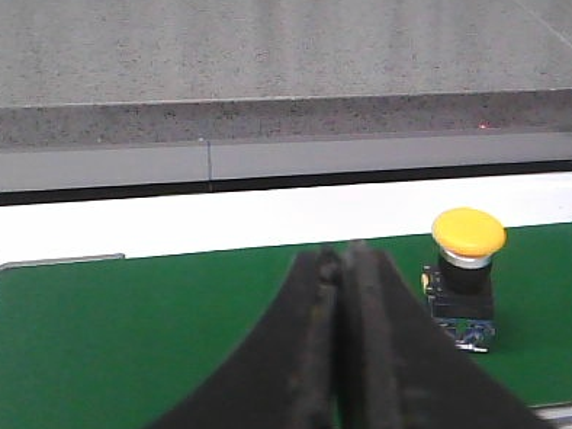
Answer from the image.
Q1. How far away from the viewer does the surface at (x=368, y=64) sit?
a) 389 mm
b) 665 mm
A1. b

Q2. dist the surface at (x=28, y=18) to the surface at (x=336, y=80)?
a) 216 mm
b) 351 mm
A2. b

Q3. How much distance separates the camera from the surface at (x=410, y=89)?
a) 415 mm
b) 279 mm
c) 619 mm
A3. c

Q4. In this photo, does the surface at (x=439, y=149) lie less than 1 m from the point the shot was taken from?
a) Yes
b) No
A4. a

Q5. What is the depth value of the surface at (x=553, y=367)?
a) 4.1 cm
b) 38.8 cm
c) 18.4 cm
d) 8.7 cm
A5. b

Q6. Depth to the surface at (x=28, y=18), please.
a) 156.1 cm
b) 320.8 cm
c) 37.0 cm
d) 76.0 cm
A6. d

